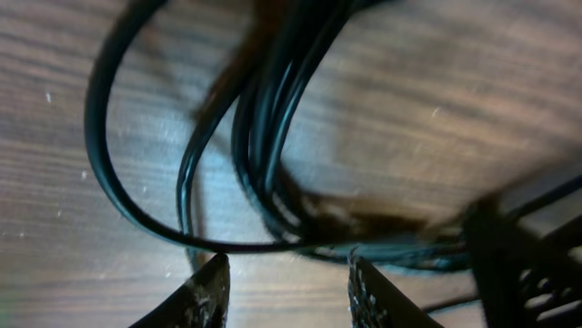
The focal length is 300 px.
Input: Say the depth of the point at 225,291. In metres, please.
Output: 0.092 m
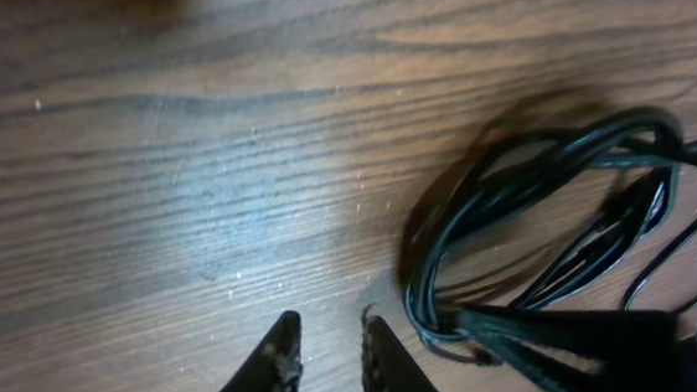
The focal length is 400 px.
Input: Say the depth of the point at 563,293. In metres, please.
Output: 0.248 m
